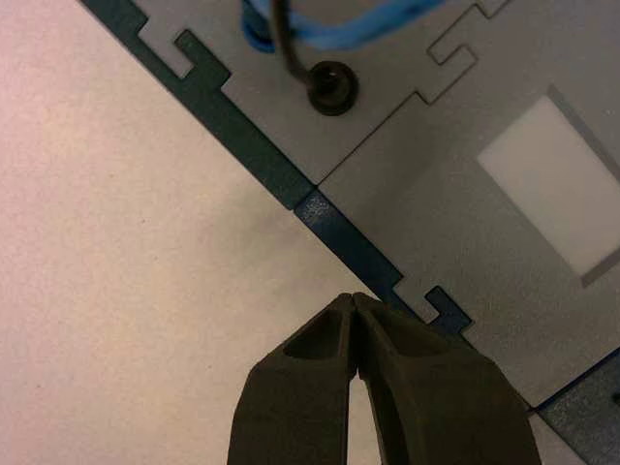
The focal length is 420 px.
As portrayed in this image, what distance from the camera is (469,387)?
74mm

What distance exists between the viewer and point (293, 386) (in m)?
0.077

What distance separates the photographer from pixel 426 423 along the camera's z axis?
0.069m

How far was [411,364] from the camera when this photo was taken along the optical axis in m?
0.084

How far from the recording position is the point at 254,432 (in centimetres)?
7.0

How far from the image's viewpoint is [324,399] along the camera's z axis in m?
0.073

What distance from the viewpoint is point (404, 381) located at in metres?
0.080

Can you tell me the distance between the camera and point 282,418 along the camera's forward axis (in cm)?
7.0

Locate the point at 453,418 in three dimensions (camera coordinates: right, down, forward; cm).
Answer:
(2.4, 3.1, 6.9)

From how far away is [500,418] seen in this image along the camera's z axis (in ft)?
0.225
